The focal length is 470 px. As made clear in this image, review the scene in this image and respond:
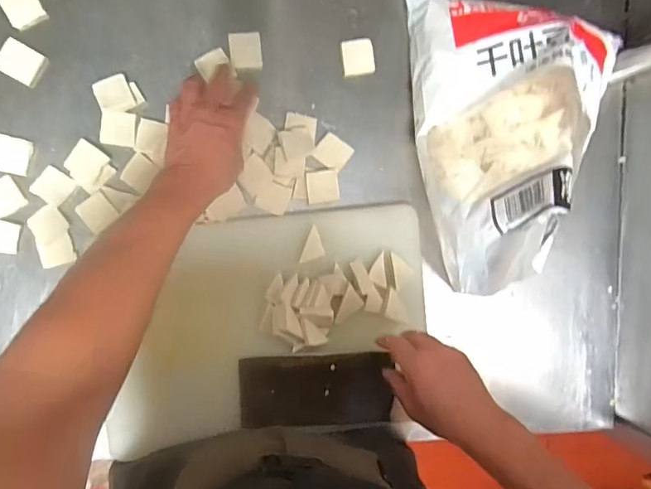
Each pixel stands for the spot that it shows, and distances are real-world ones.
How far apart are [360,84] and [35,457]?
55.7 cm

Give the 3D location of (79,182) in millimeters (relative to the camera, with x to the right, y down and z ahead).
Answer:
(-318, -80, 582)

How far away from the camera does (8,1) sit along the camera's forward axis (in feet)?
1.817

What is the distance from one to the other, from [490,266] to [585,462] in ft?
5.033

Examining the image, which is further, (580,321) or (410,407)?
(580,321)

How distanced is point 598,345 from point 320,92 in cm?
54.8

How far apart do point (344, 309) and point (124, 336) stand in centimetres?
32.7

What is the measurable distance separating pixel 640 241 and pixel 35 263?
2.681ft

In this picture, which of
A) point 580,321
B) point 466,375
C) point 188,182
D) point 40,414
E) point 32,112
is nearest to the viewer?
point 40,414

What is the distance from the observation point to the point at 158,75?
0.616 m

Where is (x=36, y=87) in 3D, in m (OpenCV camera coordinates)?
(-0.370, -0.200, 0.572)

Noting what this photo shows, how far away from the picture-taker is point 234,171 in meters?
0.510

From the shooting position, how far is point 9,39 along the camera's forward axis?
560mm

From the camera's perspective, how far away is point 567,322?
72.4 cm

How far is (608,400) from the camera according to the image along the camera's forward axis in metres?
0.738

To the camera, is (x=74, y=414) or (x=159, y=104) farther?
(x=159, y=104)

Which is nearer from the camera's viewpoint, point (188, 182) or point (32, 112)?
point (188, 182)

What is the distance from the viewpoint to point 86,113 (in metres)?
0.587

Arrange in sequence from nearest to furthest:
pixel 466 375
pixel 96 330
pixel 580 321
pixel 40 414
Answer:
pixel 40 414, pixel 96 330, pixel 466 375, pixel 580 321

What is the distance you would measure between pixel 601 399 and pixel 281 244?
0.537 m

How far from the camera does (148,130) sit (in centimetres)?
59.8

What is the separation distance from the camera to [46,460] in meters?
0.257

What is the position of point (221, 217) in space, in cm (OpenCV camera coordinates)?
(-13.8, -3.5, 60.4)
